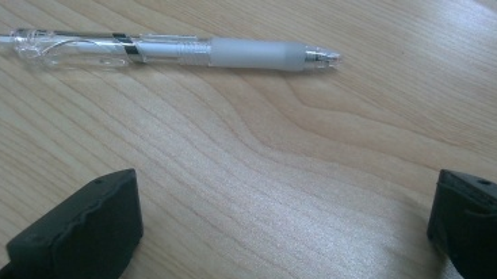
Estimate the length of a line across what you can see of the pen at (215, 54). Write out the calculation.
Actual span ≈ 14.6 cm
Opposite edges: (1, 45), (338, 60)
Span in pixels = √((338 − 1)² + (60 − 45)²) = 337 px
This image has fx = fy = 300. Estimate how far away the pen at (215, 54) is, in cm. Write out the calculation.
Distance from the camera = focal length × actual span / span in pixels = 300 × 14.6 / 337 = 13.0 cm
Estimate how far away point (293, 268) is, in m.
0.09
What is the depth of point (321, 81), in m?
0.12
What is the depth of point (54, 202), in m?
0.10
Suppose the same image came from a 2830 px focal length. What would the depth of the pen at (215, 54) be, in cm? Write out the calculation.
Distance from the camera = focal length × actual span / span in pixels = 2830 × 14.6 / 337 = 122.6 cm
